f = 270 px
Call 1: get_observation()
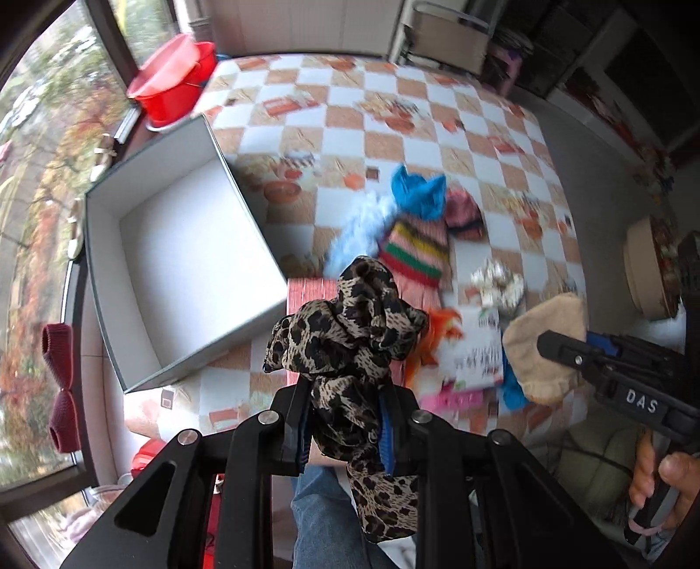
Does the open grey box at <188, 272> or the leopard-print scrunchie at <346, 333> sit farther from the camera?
open grey box
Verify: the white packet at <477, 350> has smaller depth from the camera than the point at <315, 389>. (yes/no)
no
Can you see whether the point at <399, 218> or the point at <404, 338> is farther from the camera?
point at <399, 218>
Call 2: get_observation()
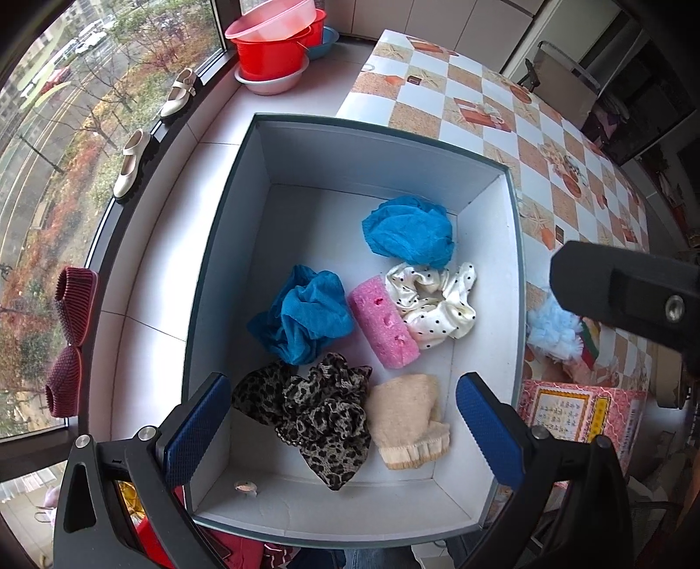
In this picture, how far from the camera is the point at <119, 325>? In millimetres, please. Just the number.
690
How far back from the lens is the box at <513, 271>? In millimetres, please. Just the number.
160
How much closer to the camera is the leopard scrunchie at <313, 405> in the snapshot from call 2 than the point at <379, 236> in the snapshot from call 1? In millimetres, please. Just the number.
124
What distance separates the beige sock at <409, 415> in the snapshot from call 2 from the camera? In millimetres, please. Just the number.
184
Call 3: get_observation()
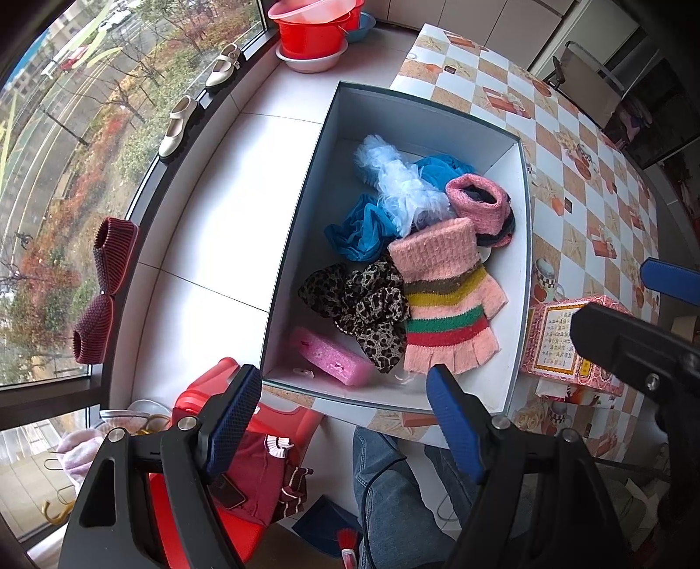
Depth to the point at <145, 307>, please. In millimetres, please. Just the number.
738
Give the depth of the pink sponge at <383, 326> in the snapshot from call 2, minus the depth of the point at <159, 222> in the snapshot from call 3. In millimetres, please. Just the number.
-558
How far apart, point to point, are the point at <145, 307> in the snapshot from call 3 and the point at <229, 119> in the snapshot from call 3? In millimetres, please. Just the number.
754
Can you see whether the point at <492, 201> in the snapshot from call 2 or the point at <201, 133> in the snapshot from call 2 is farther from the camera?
point at <201, 133> in the snapshot from call 2
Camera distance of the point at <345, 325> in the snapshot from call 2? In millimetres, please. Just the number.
176
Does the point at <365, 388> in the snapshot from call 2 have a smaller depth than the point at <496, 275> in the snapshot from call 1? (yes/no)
yes
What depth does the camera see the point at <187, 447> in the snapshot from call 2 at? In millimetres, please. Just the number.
65
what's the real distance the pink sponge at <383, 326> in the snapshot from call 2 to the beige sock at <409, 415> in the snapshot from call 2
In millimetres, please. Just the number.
71
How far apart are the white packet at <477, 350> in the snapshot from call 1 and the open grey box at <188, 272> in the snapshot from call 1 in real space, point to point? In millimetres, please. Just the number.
358
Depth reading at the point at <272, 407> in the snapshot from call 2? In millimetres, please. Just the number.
178
